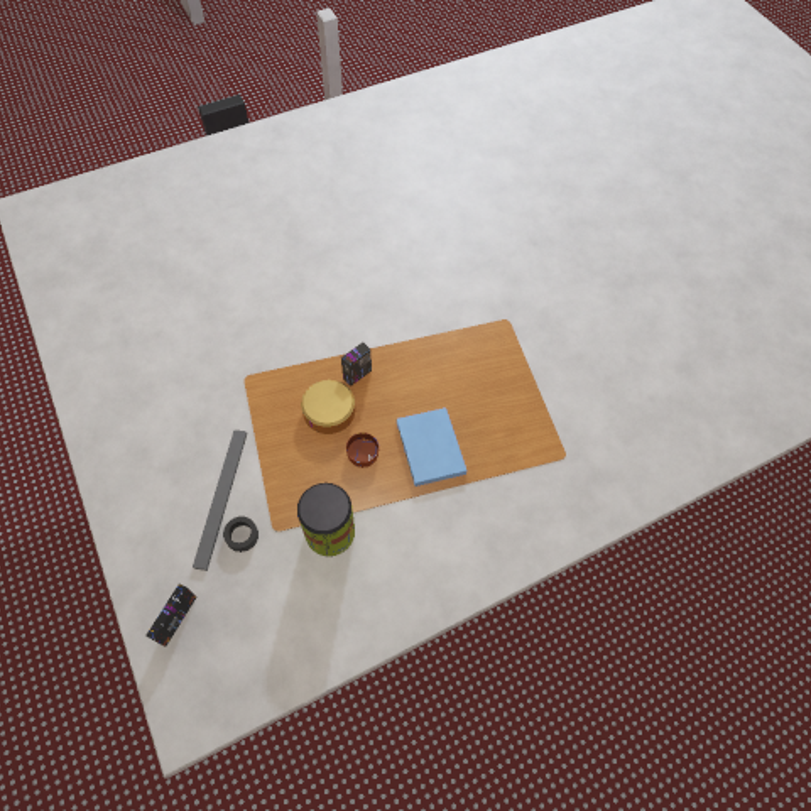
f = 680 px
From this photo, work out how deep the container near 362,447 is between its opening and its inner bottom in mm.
18 mm.
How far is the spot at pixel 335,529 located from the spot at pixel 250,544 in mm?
162 mm.
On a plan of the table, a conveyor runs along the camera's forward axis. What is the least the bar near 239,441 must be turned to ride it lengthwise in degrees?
6°.
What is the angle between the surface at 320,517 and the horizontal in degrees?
0°.
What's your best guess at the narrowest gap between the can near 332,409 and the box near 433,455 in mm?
68 mm.
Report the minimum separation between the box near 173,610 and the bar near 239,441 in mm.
35 mm.
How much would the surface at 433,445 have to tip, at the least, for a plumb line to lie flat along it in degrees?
90°.
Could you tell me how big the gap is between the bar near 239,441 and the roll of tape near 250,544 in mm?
12 mm.
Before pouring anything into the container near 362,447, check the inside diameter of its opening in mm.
49 mm.
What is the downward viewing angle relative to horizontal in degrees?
61°.
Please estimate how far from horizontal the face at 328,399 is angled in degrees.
0°.
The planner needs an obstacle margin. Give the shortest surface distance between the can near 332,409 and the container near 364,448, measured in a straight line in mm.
25 mm.
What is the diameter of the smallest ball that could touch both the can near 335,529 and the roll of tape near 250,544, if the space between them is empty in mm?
69 mm.
